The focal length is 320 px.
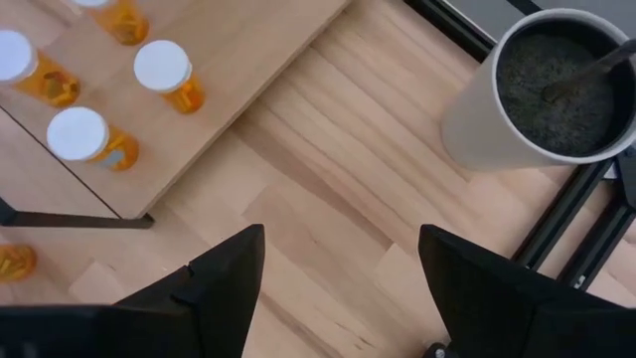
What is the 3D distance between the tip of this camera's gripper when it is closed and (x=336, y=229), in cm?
26.4

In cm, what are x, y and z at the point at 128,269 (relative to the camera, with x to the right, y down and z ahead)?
(-20.5, 9.7, 35.1)

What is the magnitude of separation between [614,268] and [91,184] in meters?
0.583

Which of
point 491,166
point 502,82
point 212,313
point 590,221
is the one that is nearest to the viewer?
point 212,313

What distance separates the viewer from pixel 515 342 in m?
0.064

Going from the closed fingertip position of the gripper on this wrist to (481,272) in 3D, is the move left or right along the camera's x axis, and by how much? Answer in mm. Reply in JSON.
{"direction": "right", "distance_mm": 27}

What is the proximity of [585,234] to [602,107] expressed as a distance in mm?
179

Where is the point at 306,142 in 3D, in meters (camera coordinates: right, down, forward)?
(-0.011, -0.045, 0.384)

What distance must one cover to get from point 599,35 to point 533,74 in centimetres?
6.1

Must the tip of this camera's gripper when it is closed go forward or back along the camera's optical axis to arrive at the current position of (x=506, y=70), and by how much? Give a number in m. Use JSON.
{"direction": "forward", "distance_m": 0.169}

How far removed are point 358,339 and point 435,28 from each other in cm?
39.2

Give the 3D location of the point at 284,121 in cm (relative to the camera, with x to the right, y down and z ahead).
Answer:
(-3.7, -7.0, 38.6)

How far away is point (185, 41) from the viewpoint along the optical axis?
0.349m

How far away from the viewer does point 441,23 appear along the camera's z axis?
1.336 ft

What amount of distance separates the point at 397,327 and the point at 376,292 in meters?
0.045

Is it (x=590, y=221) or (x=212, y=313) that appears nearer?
(x=212, y=313)

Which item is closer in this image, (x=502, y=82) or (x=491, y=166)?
(x=502, y=82)

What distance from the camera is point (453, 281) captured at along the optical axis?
85 mm

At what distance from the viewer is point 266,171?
376 mm

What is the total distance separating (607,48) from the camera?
0.913ft

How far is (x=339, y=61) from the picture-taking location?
1.318ft

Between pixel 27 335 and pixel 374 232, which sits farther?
pixel 374 232

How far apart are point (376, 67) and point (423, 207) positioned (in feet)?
0.598

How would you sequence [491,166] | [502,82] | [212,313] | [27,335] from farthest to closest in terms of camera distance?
[491,166] > [502,82] > [212,313] > [27,335]

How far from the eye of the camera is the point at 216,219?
365mm

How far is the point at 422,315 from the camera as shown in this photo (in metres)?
0.362

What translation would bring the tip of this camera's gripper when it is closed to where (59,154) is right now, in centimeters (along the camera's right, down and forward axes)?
(-21.6, -3.9, 14.8)
